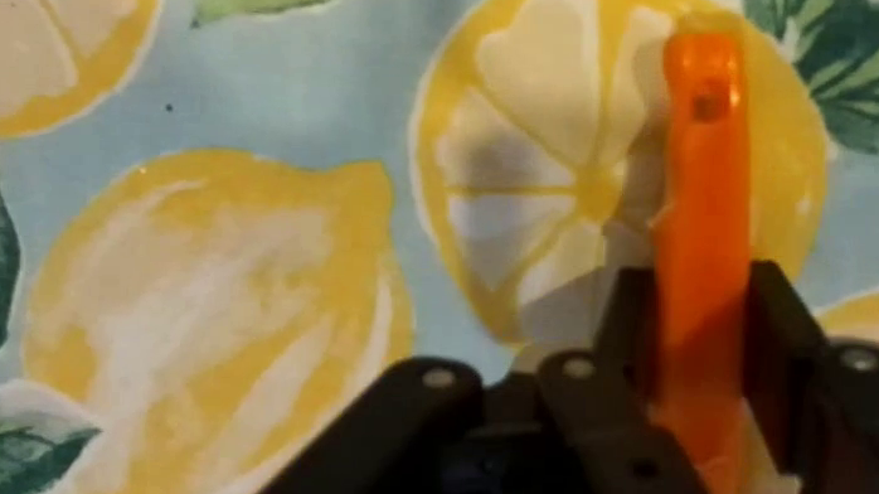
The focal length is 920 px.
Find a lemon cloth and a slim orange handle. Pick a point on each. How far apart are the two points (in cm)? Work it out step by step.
Lemon cloth: pixel (195, 100), depth ~ 16.6 cm
Slim orange handle: pixel (704, 222), depth ~ 15.3 cm
Gap across the image ~ 9.2 cm
Depth gap = 16.6 - 15.3 = 1.3 cm
Distance = sqrt(gap across the image**2 + depth gap**2) = sqrt(9.2**2 + 1.3**2) = 9.3 cm
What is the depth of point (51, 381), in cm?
17.6
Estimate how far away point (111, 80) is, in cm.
16.5
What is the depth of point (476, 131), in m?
0.168
